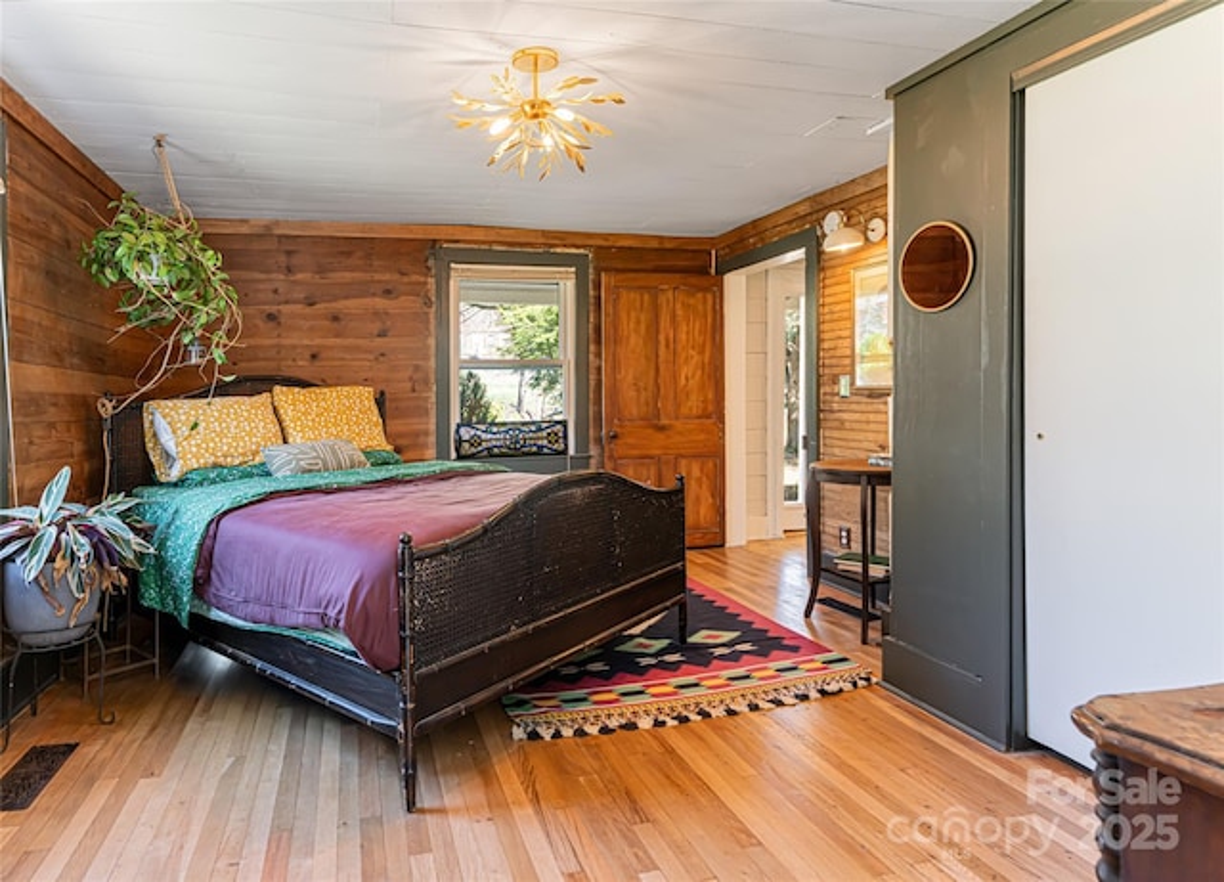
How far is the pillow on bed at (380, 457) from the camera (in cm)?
477.0
